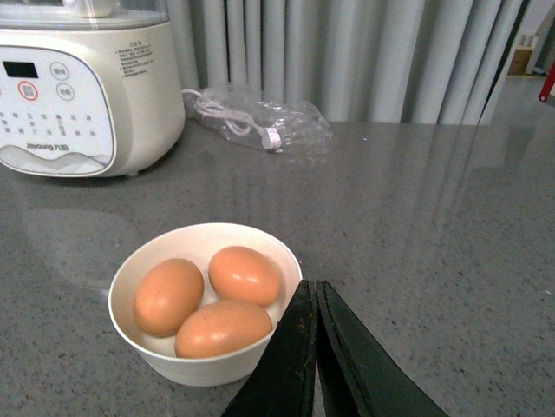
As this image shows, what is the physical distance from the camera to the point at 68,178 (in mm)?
429

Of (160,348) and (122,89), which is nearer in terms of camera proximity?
(160,348)

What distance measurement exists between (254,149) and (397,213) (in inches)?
9.50

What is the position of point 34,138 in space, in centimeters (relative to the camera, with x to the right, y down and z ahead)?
(-25.7, -7.8, 36.1)

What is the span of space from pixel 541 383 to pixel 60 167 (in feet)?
1.52

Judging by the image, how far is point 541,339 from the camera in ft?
0.79

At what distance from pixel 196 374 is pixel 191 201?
0.24 metres

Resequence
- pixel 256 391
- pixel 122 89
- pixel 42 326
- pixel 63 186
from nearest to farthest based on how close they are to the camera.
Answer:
pixel 256 391 < pixel 42 326 < pixel 122 89 < pixel 63 186

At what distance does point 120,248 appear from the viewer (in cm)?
31.5

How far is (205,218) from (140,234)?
0.06 metres

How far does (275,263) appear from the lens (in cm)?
24.6

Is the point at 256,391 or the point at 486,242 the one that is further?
the point at 486,242

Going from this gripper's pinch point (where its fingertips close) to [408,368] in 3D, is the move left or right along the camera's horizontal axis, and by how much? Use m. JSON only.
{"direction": "right", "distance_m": 0.076}

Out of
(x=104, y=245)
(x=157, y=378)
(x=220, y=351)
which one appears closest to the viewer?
(x=220, y=351)

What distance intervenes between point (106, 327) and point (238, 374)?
4.24 inches

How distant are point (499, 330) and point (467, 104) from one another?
0.53 metres

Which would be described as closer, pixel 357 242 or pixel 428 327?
pixel 428 327

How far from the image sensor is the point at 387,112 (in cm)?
65.3

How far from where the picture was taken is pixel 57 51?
31.5 cm

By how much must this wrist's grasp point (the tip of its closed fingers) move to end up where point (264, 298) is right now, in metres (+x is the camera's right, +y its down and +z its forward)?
(-0.016, 0.033, 0.123)

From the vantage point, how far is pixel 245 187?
0.42m

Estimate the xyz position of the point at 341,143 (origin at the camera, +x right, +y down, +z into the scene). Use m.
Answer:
(0.102, -0.111, 0.556)

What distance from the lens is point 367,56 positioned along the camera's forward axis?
2.017ft

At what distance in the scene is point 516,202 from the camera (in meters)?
0.40

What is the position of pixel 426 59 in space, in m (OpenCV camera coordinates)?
(0.265, -0.274, 0.613)

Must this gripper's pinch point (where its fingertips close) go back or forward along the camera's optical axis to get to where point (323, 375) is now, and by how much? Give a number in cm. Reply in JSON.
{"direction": "back", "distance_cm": 2.4}

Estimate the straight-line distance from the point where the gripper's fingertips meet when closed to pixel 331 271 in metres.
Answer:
0.20
